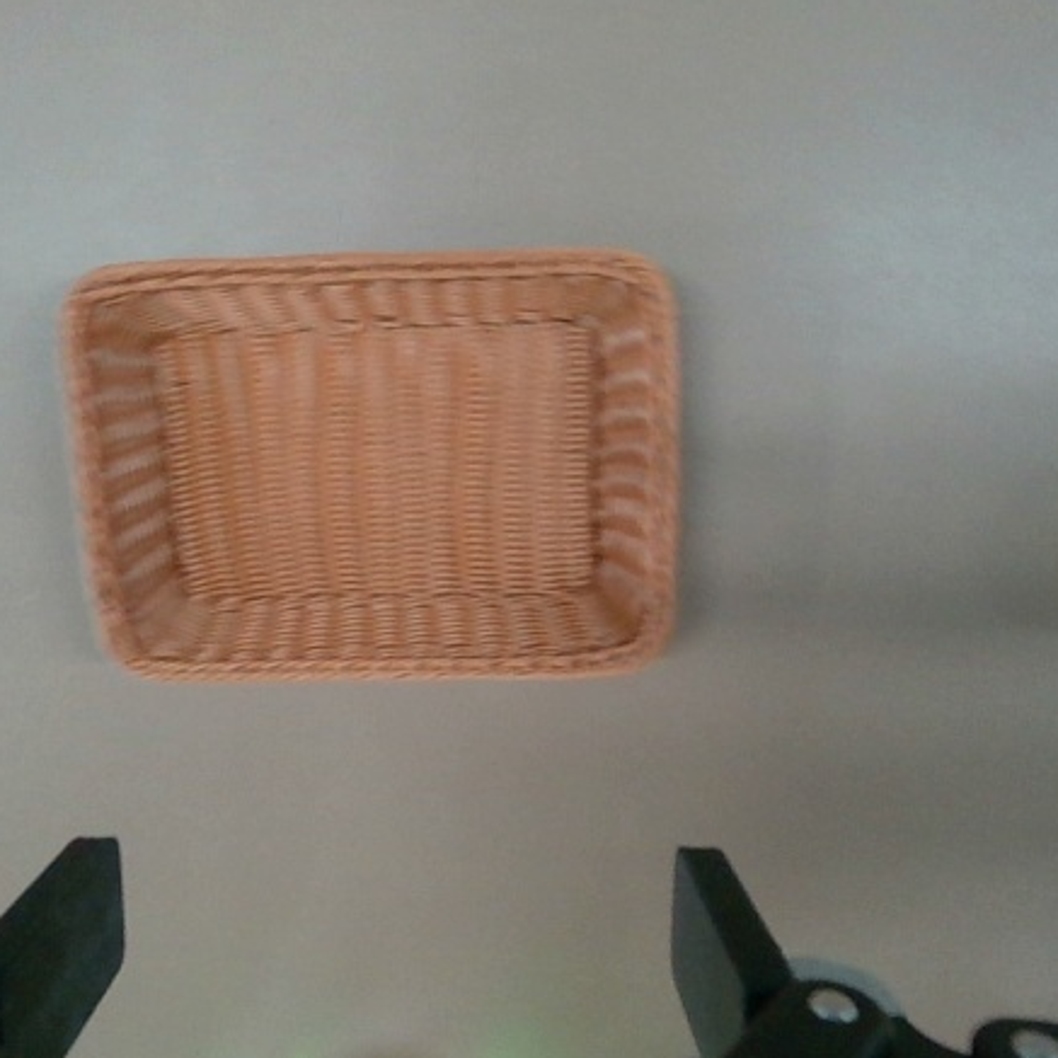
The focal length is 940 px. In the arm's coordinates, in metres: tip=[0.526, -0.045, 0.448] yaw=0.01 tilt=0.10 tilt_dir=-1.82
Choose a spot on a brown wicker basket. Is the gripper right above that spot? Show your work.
Brown wicker basket: pixel (366, 466)
Spot straight below the gripper: (459, 513)
Gap right in the image ≈ -0.058 m
Gap up in the image ≈ 0.033 m
Image right, in the arm's axes = (cos(yaw), sin(yaw)) = (cos(0.01), sin(0.01)) = (1.000, 0.010)
Image up, in the arm's axes = (-sin(yaw), cos(yaw)) = (-0.010, 1.000)
Move = gap right * image right + gap up * image up = -0.058 * (1.000, 0.010) + 0.033 * (-0.010, 1.000) = (-0.058, 0.032) m
New position = tip + move = (0.526, -0.045) + (-0.058, 0.032) = (0.468, -0.013) m
Distance to move = sqrt((-0.058)^2 + 0.032^2) = 0.066 m
Lined up (within 0.02 m)? 0.066 >= 0.02, so no
